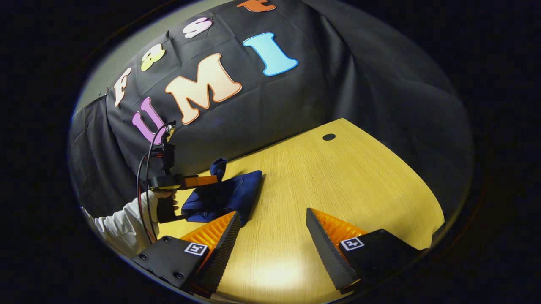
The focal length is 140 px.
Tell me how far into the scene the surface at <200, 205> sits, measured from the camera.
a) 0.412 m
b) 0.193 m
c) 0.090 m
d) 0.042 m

a)

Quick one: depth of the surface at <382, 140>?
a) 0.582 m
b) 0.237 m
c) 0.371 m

a)

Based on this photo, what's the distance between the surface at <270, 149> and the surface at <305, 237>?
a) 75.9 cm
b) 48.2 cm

b)

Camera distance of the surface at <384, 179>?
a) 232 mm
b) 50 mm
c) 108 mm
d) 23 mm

a)

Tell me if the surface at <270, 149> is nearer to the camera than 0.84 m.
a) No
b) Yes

b)

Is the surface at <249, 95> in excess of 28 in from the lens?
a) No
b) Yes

a)

